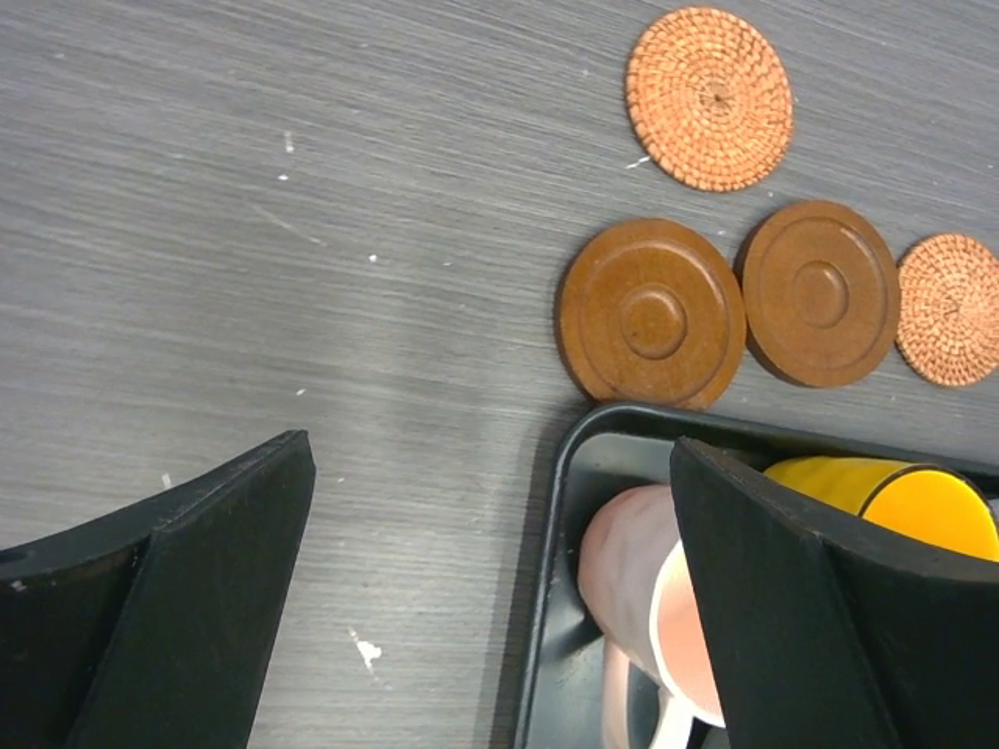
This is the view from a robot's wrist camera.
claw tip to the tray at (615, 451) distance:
18.6 cm.
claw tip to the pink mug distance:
12.9 cm.
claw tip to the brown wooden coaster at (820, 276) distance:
29.1 cm.
